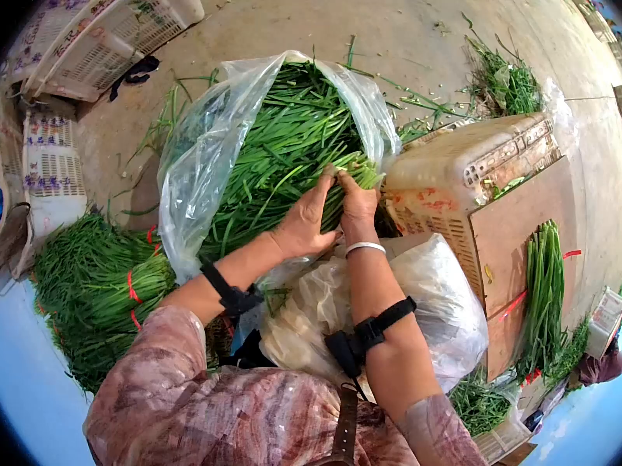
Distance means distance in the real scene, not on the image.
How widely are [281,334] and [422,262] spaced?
0.233 metres

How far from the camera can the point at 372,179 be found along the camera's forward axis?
373 mm

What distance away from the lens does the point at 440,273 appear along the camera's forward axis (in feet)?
0.993

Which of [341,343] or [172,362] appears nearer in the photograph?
[172,362]

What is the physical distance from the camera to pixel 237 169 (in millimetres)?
466

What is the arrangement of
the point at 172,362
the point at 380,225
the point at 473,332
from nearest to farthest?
the point at 172,362, the point at 473,332, the point at 380,225

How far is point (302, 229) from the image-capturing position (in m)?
0.347

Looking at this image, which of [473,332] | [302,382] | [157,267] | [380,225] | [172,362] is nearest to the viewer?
[172,362]

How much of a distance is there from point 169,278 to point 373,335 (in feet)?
1.486

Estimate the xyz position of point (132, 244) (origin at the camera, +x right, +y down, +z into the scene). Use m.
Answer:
(-0.541, 0.034, 0.571)

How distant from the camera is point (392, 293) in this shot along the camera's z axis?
0.965ft

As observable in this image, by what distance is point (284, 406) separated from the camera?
18.5 centimetres

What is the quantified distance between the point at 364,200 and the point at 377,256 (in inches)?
3.61

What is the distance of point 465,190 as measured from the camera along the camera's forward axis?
12.36 inches

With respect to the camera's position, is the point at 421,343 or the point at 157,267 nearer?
the point at 421,343

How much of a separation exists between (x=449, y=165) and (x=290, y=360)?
379mm

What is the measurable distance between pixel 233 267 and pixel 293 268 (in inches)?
6.27

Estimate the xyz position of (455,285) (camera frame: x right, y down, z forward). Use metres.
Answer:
(0.210, 0.077, 0.295)

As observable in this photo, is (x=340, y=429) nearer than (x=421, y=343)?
Yes

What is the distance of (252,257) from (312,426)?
0.244 m

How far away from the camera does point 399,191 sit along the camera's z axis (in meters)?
0.542

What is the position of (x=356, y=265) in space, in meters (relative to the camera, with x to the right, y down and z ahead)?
(0.066, 0.048, 0.339)

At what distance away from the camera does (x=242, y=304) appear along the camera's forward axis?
1.208ft
